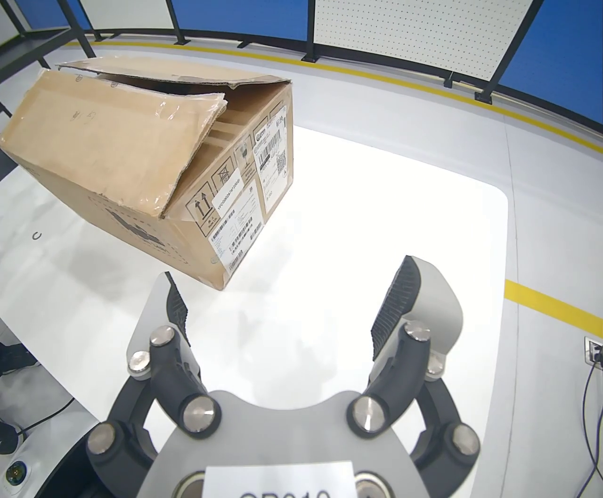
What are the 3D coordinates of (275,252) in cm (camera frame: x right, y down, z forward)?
(-2.8, 0.8, 35.2)

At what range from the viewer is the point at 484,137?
1467mm

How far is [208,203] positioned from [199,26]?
2.899 m

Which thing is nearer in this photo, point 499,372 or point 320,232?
point 320,232

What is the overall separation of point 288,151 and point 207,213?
17.6 centimetres

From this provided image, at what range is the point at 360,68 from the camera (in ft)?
6.216

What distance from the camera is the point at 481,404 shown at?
0.805ft

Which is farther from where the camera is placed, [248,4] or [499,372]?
[248,4]

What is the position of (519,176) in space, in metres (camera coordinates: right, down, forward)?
(1.381, -0.440, 1.288)

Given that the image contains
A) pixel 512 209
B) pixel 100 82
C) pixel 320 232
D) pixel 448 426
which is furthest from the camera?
pixel 512 209

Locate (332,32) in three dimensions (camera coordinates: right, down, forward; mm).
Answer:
(320, -1771, 1755)

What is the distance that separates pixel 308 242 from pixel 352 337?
149 mm

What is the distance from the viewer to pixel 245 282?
1.080 feet

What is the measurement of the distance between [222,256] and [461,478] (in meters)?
0.278

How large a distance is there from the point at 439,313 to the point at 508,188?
169.8cm

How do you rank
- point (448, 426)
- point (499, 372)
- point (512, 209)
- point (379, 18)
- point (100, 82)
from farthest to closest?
point (379, 18) → point (512, 209) → point (499, 372) → point (100, 82) → point (448, 426)

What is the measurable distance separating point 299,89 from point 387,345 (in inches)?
80.44

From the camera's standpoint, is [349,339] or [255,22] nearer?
[349,339]

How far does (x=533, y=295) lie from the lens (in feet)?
3.008

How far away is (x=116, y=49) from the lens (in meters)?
2.073

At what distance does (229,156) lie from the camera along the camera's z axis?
225 mm

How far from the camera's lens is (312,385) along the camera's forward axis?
265 millimetres

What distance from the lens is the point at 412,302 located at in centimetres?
8.1
